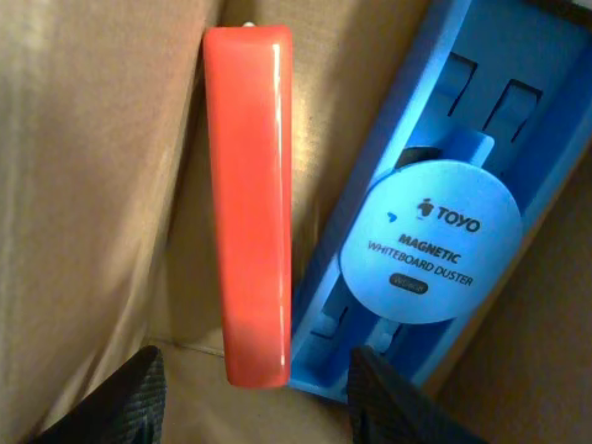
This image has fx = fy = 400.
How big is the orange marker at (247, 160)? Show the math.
Physical size ≈ 9.9 cm
Endpoints: (247, 27), (247, 386)
Apparent size = 386 - 27 = 359 px
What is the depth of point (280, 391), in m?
0.160
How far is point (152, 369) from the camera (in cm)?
8.3
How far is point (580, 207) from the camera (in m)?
0.131
